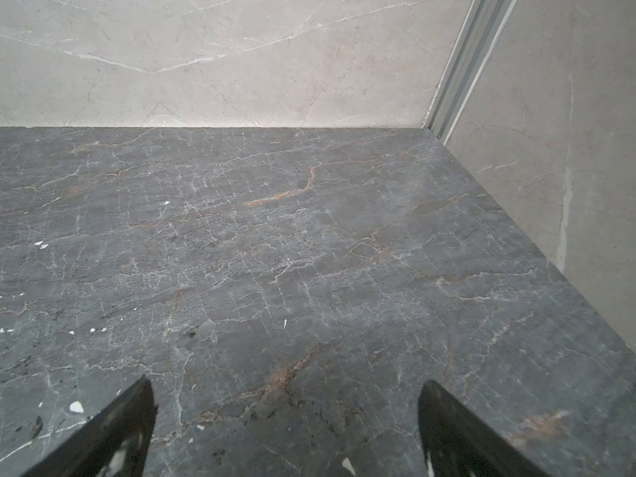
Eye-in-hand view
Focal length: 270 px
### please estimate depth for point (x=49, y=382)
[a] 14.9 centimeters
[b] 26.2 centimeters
a

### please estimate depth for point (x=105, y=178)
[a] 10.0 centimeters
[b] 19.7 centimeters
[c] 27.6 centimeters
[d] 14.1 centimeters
c

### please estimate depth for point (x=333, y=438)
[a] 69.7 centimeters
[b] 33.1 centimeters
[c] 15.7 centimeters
c

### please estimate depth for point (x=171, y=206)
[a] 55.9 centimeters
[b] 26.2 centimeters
b

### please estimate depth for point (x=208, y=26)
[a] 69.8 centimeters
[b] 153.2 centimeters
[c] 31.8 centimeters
c

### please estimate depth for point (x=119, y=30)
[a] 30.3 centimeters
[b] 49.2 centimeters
a

